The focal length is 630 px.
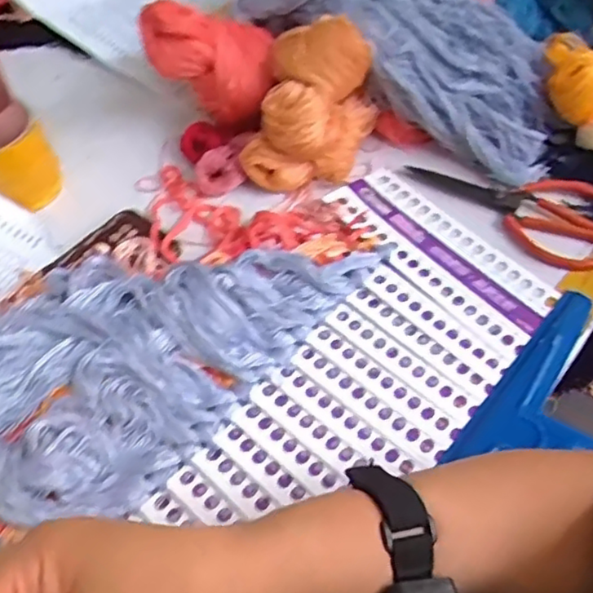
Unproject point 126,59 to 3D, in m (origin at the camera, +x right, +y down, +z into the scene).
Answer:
(-0.192, -0.267, 0.743)

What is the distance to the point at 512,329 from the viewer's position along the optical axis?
0.52m

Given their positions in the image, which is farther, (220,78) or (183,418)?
(220,78)

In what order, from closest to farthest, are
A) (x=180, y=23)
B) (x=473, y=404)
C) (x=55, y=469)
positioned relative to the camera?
1. (x=55, y=469)
2. (x=473, y=404)
3. (x=180, y=23)

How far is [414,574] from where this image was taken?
28.4 centimetres

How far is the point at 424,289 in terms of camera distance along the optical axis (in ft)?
1.81

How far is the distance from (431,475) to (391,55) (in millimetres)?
411

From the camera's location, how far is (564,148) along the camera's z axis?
63.8 cm

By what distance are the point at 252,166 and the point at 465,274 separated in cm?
22.4

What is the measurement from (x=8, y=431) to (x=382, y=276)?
325mm

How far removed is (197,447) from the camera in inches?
18.51

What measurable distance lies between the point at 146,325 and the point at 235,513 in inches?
6.13

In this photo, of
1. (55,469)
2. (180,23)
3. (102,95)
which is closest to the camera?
(55,469)

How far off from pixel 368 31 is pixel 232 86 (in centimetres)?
13.5

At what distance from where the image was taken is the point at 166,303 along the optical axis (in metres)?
0.50

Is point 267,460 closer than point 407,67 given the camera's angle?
Yes

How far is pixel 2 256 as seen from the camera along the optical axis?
602mm

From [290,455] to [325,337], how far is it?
0.353 feet

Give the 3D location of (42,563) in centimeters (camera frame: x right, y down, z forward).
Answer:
(-10.0, 10.5, 24.6)

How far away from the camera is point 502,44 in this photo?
620 mm

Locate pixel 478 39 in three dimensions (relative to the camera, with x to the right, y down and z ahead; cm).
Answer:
(17.6, -24.7, 62.5)

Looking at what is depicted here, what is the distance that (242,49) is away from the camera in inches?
24.04

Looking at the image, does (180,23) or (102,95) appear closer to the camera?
(180,23)
